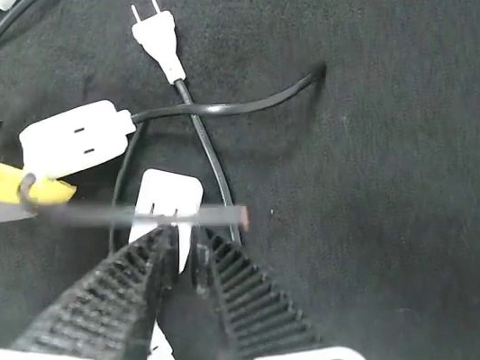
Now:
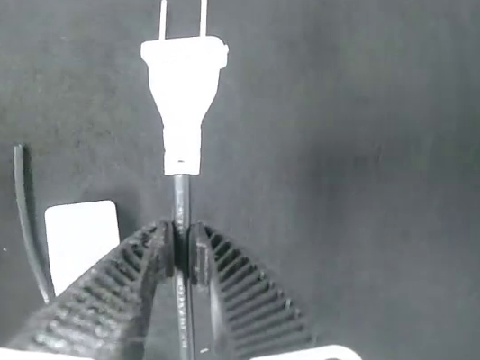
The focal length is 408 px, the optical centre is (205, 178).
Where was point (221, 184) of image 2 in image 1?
[310, 196]
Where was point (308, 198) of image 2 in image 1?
[392, 232]
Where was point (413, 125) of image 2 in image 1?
out of view
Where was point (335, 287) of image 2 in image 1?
[397, 325]
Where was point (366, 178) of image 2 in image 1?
[452, 229]
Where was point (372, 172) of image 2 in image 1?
[459, 224]
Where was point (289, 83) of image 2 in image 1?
[400, 123]
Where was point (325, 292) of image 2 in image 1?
[386, 328]
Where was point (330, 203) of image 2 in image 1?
[412, 243]
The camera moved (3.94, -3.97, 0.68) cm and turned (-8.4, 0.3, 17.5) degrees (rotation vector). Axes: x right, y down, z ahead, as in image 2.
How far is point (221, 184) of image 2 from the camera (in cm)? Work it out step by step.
Match in image 1: (310, 196)
Lens distortion: small
Without the rotation = (310, 196) rotated by (8.4, -0.3, -17.5) degrees = (300, 104)
Parallax in y = 104 − 184 = -80 px
Pixels from centre = 104 − 178 = -74 px
Depth = (focal length × move down − pixels from centre × move ahead) / parallax = (408 × (-3.97) − (-74) × 0.68) / (-80) = (-1619.76 − (-50.32)) / (-80) = -1569.44 / (-80) = 19.6 cm
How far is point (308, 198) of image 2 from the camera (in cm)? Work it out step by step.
Match in image 1: (392, 232)
Lens distortion: small
Without the rotation = (392, 232) rotated by (8.4, -0.3, -17.5) degrees = (388, 115)
Parallax in y = 115 − 198 = -83 px
Pixels from centre = 115 − 178 = -63 px
Depth = (focal length × move down − pixels from centre × move ahead) / parallax = (408 × (-3.97) − (-63) × 0.68) / (-83) = (-1619.76 − (-42.84)) / (-83) = -1576.92 / (-83) = 19.0 cm
